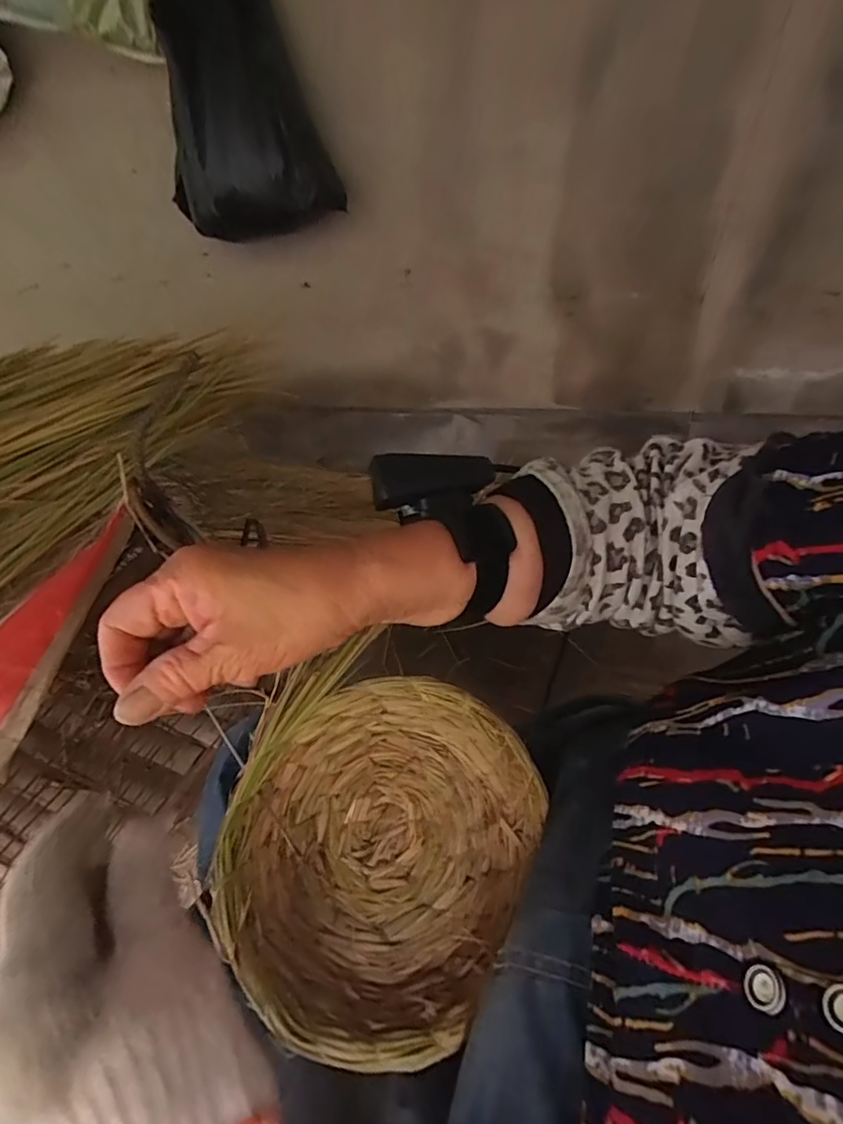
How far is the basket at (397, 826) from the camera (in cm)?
31.1
